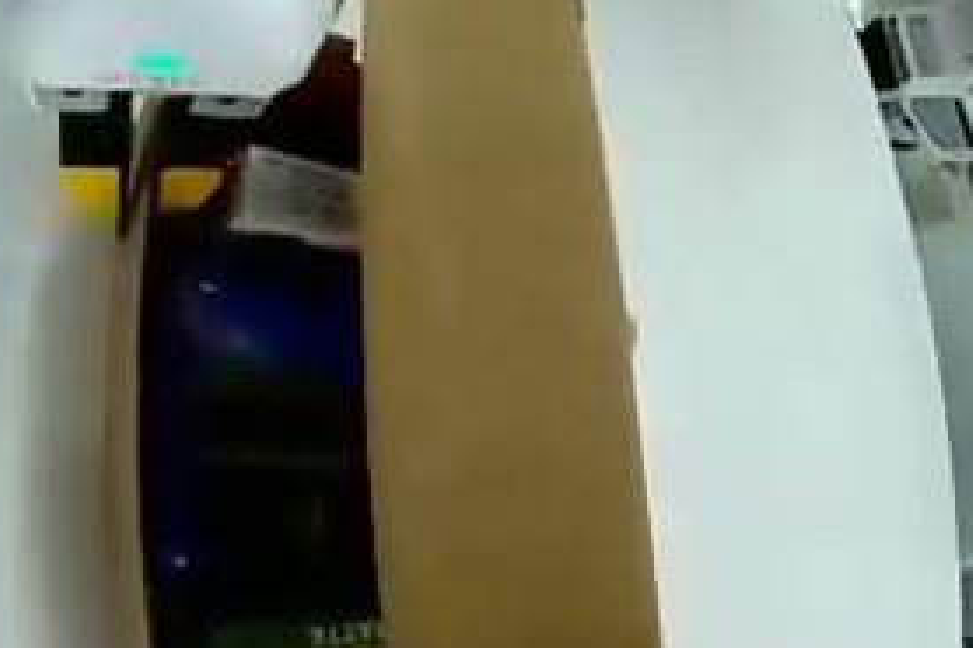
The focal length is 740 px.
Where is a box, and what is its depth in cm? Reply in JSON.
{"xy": [502, 401], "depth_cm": 10.6}
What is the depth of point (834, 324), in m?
0.61
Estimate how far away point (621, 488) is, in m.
0.10
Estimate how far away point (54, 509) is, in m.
0.22
